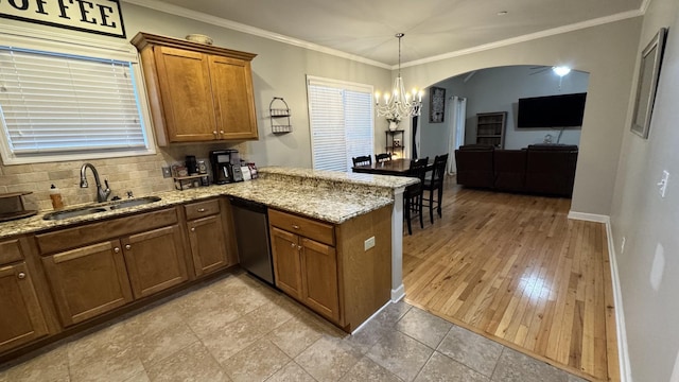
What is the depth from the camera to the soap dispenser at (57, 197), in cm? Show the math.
Edges: (53, 183), (59, 210)
Real span across the line of sight ≈ 22.4 cm
Apparent span = √((59 - 53)² + (210 - 183)²) = 28 px
Focal length ≈ 270 px
Depth = focal length · real span / apparent span = 270 · 22.4 / 28 = 216.0 cm
